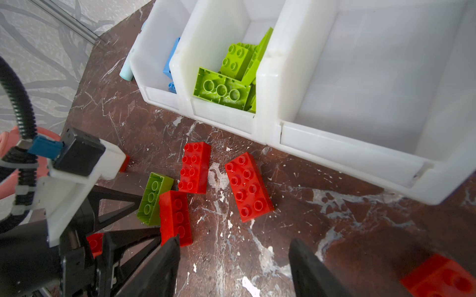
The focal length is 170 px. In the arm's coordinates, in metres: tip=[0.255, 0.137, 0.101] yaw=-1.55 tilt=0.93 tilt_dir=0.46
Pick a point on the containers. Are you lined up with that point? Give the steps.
Containers: at (361, 77)
Going straight down, the gripper lands at: (274, 230)
Error right in the image ≈ 0.102 m
Error up in the image ≈ 0.135 m
Image right, in the arm's axes = (cos(yaw), sin(yaw)) = (cos(-1.55), sin(-1.55)) = (0.021, -1.000)
Image up, in the arm's axes = (-sin(yaw), cos(yaw)) = (1.000, 0.021)
Move = error right × image right + error up × image up = 0.102 × (0.021, -1.000) + 0.135 × (1.000, 0.021) = (0.137, -0.099) m
New position = tip + move = (0.255, 0.137) + (0.137, -0.099) = (0.392, 0.038) m
Distance to move = √(0.137² + (-0.099)²) = 0.169 m
Lined up (within 0.02 m)? 0.169 ≥ 0.02, so no
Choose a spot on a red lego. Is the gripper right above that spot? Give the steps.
Red lego: at (248, 186)
Going straight down, the gripper lands at: (274, 230)
Error right in the image ≈ -0.016 m
Error up in the image ≈ 0.040 m
Image right, in the arm's axes = (cos(yaw), sin(yaw)) = (cos(-1.55), sin(-1.55)) = (0.021, -1.000)
Image up, in the arm's axes = (-sin(yaw), cos(yaw)) = (1.000, 0.021)
Move = error right × image right + error up × image up = -0.016 × (0.021, -1.000) + 0.040 × (1.000, 0.021) = (0.040, 0.017) m
New position = tip + move = (0.255, 0.137) + (0.040, 0.017) = (0.295, 0.154) m
Distance to move = √(0.040² + 0.017²) = 0.043 m
Lined up (within 0.02 m)? 0.043 ≥ 0.02, so no
